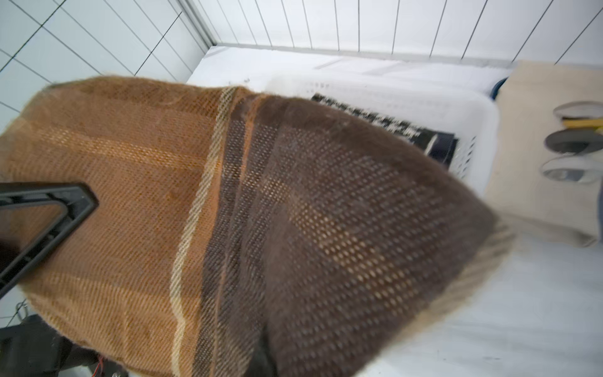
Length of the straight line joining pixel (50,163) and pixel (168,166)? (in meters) 0.069
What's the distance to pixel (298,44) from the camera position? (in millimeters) 571
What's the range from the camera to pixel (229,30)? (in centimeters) 64.1
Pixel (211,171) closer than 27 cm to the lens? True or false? True.
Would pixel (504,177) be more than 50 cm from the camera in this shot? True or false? False.
